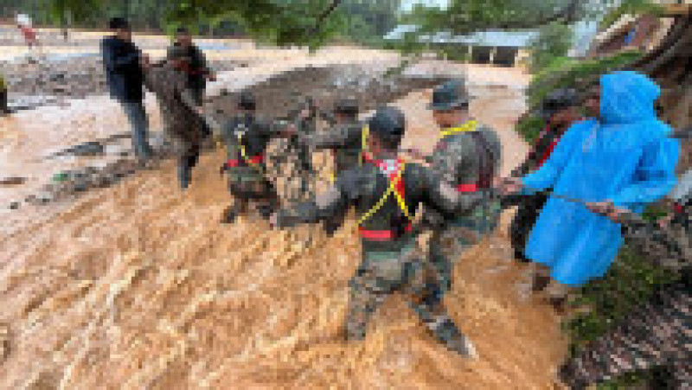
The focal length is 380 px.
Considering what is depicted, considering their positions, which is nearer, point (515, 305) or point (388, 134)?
point (388, 134)

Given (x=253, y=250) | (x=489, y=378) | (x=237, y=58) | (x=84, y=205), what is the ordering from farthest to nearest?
(x=237, y=58) > (x=84, y=205) > (x=253, y=250) > (x=489, y=378)

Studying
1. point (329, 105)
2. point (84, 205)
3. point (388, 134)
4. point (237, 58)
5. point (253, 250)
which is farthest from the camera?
point (237, 58)

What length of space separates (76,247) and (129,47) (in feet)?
9.10

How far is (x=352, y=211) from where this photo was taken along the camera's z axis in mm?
4609

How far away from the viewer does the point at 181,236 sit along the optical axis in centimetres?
400

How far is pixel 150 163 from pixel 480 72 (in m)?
16.7

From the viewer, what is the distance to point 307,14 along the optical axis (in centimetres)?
628

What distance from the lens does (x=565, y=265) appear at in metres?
2.62

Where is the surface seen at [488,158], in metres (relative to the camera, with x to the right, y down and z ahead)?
(0.90, -0.23, 2.42)

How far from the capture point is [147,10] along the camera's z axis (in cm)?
2503

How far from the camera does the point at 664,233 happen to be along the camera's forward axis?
2709 millimetres

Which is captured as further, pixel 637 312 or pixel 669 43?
pixel 669 43

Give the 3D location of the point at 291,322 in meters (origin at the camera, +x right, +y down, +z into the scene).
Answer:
(-0.41, 0.95, 2.88)

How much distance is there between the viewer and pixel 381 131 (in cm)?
203

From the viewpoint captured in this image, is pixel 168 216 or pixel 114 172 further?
pixel 114 172

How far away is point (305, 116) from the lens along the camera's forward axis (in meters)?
5.05

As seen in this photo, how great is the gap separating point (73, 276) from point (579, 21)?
6.70m

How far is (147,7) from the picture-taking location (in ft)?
80.8

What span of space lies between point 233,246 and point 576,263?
2.98m

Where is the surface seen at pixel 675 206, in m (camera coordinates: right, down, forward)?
(2.42, 0.08, 2.82)

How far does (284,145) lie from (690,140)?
171 inches

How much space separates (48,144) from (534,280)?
25.2ft
